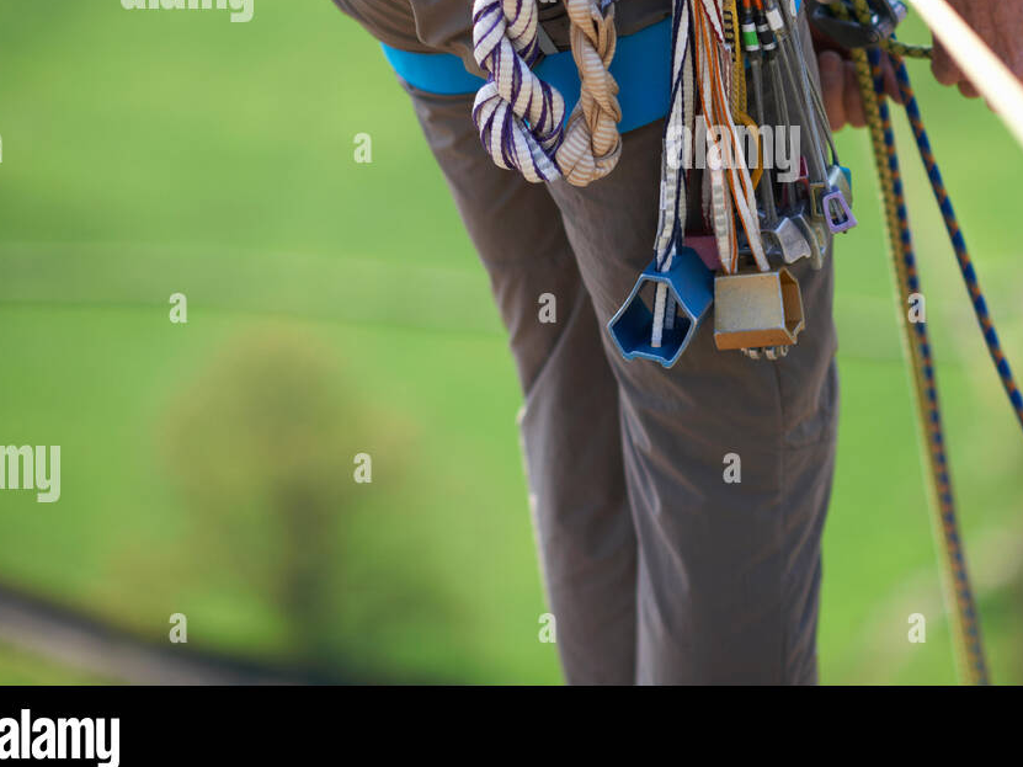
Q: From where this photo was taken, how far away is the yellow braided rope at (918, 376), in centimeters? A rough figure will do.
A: 171 centimeters
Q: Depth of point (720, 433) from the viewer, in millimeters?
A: 1573 millimeters
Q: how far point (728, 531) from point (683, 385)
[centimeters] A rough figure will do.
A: 12 centimeters
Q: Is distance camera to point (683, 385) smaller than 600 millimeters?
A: no
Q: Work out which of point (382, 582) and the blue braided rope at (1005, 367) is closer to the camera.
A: the blue braided rope at (1005, 367)
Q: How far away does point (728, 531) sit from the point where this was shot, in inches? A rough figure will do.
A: 63 inches
